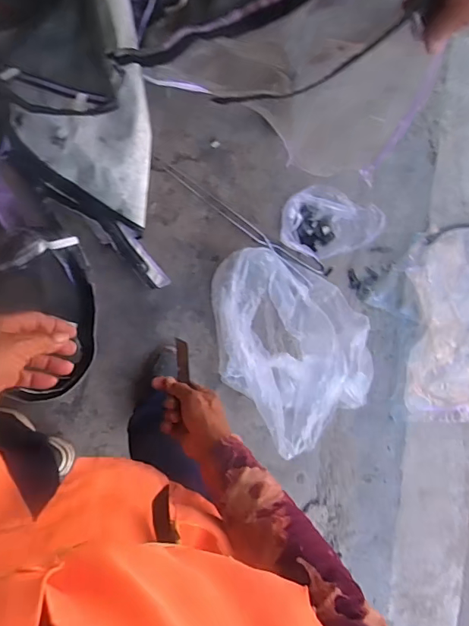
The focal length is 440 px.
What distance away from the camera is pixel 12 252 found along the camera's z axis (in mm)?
1060

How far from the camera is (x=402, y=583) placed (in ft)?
4.751

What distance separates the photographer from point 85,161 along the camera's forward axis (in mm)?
1143

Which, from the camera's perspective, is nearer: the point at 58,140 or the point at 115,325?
the point at 58,140

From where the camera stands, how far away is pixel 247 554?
16.85 inches

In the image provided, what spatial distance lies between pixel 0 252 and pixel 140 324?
1.324 feet

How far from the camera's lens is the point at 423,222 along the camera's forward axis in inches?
52.84

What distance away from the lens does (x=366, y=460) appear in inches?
53.08

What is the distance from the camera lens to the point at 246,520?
453mm

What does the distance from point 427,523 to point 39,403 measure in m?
1.283

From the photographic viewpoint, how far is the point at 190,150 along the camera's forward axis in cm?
124.5

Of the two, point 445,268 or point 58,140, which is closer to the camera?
point 58,140

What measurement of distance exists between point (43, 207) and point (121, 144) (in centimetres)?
27.2

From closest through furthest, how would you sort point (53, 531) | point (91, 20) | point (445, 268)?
point (53, 531)
point (91, 20)
point (445, 268)

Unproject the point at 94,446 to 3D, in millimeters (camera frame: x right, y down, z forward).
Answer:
(-402, 383, 1258)

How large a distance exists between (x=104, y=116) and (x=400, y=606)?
175.2 centimetres

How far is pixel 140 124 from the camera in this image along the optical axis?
3.765 feet

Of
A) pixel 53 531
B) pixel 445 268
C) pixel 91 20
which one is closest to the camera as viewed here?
pixel 53 531

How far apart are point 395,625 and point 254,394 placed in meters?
1.013

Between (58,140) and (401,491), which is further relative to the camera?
(401,491)

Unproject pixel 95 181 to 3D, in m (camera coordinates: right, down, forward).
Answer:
(-0.369, -0.348, 1.157)

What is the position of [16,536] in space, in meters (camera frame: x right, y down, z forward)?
(-0.189, 0.194, 0.381)

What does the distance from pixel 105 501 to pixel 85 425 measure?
87.7cm
